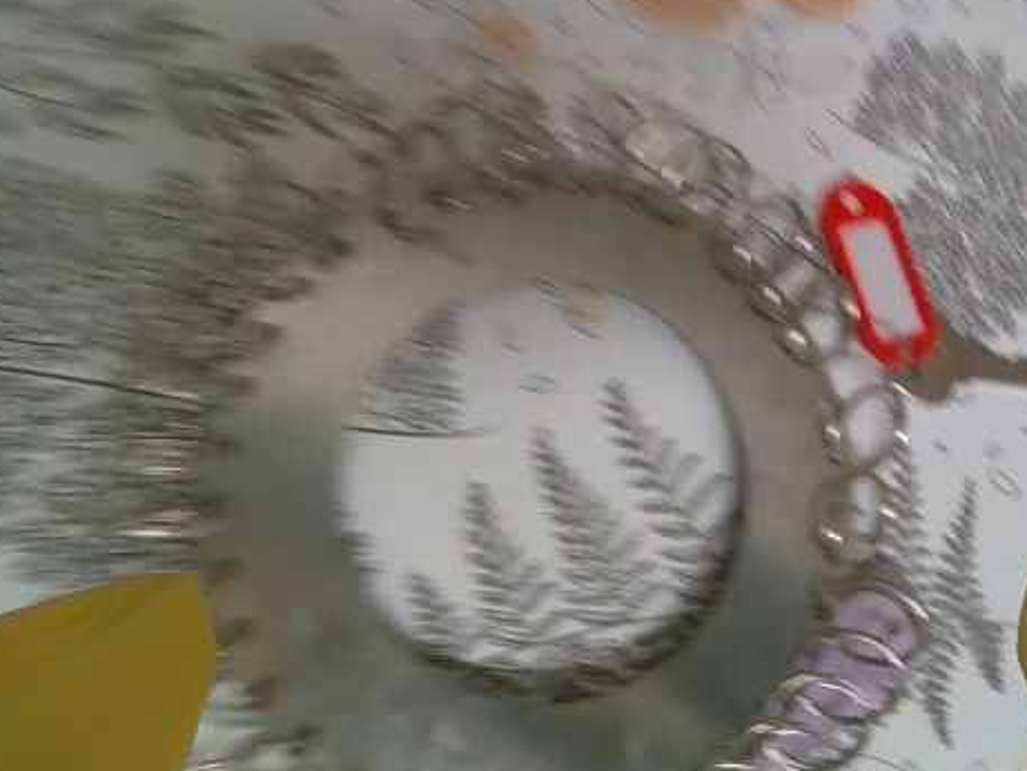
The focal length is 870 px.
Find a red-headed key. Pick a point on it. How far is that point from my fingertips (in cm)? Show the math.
Where the fingertips would meet: at (614, 606), depth: about 9.4 cm
Red-headed key: at (876, 270), depth: about 22.2 cm
Ahead = object depth - fingertip depth = 22.2 - 9.4 = 12.8 cm
Right of the fingertips: about 6.9 cm
Down from the fingertips: about -3.9 cm
Straight-line distance = sqrt(ahead^2 + right^2 + down^2) = sqrt(12.8^2 + 6.9^2 + (-3.9)^2) = 15.1 cm
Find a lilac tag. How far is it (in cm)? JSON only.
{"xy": [838, 696], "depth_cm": 19.4}
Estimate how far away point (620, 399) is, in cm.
19.4
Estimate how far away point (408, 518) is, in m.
0.175
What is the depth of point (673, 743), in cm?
18.1
